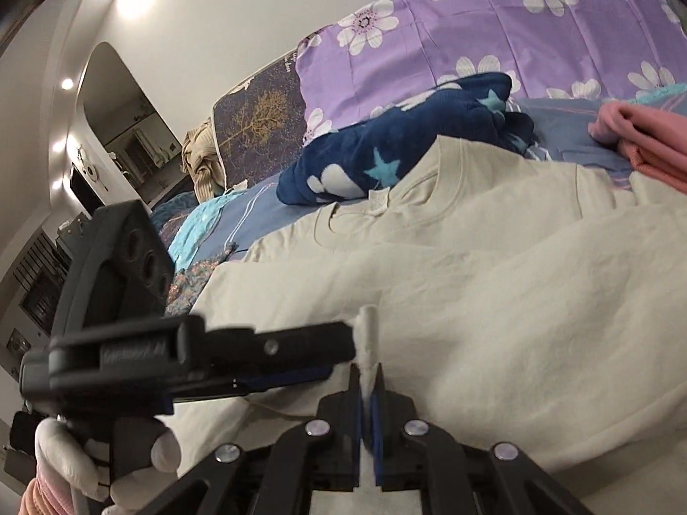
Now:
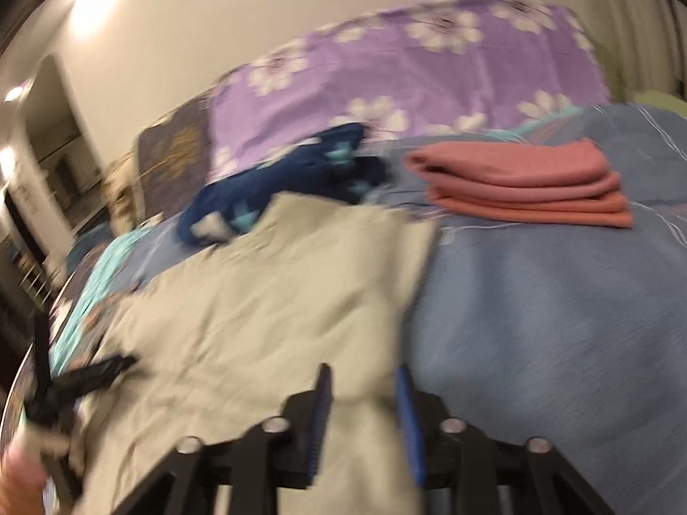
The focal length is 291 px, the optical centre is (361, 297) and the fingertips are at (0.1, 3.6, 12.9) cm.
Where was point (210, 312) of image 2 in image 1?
[345, 280]
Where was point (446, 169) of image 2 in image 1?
[650, 131]
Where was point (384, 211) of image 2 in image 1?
[583, 169]
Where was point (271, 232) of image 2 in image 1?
[430, 184]
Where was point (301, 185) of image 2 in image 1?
[459, 131]
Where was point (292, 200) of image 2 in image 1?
[460, 144]
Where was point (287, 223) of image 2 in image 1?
[454, 174]
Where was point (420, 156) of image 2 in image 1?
[625, 111]
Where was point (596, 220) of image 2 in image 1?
out of view
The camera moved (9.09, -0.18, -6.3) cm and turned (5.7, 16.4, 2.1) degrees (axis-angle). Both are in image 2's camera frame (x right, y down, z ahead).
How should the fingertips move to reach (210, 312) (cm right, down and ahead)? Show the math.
Match in image 1: (345, 280)
Lens distortion: too large to triangulate
Estimated depth ~ 26.4 cm
Right of the camera ~ -15.2 cm
Down from the camera ~ 1.5 cm
From the fingertips = (right, down, depth) - fingertips = (-15.2, 1.5, 26.4) - (0.1, 3.6, 12.9) = (-15.3, -2.1, 13.5) cm
Between the fingers? no
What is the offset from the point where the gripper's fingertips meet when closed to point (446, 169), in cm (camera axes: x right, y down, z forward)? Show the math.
Match in image 1: (650, 131)
Lens distortion: too large to triangulate
Estimated depth ~ 22.3 cm
Right of the camera ~ 7.2 cm
Down from the camera ~ -10.9 cm
From the fingertips = (right, down, depth) - fingertips = (7.2, -10.9, 22.3) - (0.1, 3.6, 12.9) = (7.1, -14.5, 9.4) cm
Between the fingers? no
